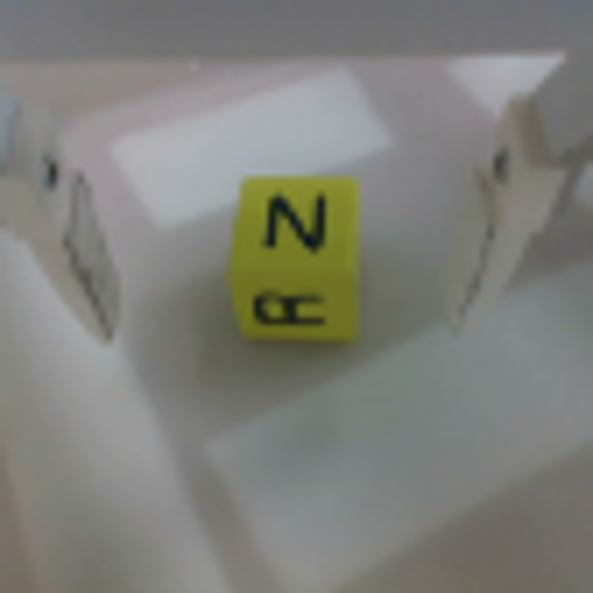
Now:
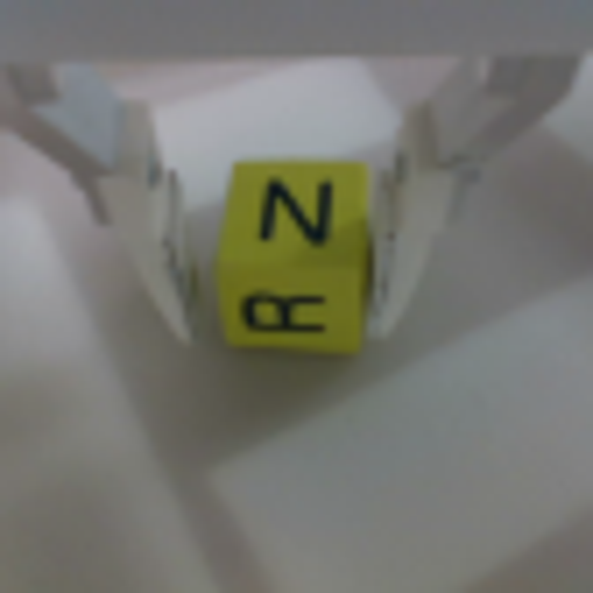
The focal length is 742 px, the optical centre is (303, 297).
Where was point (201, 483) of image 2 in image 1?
[194, 449]
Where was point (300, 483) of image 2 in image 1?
[276, 450]
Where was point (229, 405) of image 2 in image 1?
[221, 385]
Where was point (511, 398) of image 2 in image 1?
[459, 382]
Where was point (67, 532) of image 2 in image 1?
[84, 486]
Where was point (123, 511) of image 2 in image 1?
[130, 470]
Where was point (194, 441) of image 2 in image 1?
[190, 414]
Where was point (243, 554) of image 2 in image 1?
[226, 506]
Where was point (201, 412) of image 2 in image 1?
[197, 391]
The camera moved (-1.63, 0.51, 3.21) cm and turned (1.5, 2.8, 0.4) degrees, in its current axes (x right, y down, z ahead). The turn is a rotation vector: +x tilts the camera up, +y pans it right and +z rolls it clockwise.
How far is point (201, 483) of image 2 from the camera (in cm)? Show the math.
Match in image 1: (194, 449)
Lens distortion: small
Without the rotation = (194, 449) rotated by (-1.5, -2.8, -0.4) degrees = (157, 472)
Shift in x = 157 - 201 = -44 px
Pixels from centre = 157 - 303 = -146 px
Depth = (focal length × move right - pixels from centre × move ahead) / shift = (742 × (-1.63) - (-146) × 3.21) / (-44) = (-1209.46 - (-468.66)) / (-44) = -740.8 / (-44) = 16.8 cm
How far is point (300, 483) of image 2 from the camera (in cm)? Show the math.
Match in image 1: (276, 450)
Lens distortion: small
Without the rotation = (276, 450) rotated by (-1.5, -2.8, -0.4) degrees = (240, 471)
Shift in x = 240 - 300 = -60 px
Pixels from centre = 240 - 303 = -63 px
Depth = (focal length × move right - pixels from centre × move ahead) / shift = (742 × (-1.63) - (-63) × 3.21) / (-60) = (-1209.46 - (-202.23)) / (-60) = -1007.23 / (-60) = 16.8 cm
